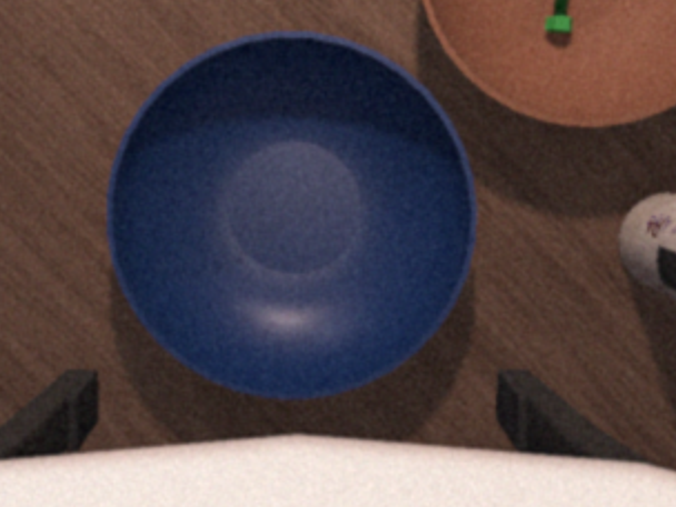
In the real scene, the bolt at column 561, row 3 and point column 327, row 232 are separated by 17.4 cm, point to point.
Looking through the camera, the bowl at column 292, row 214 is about 44.8 cm away.
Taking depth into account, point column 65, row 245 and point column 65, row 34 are 11.9 cm apart.
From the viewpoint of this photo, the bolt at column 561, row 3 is 42.2 cm away.
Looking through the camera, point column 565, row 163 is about 45.0 cm away.
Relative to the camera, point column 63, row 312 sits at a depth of 46.0 cm.
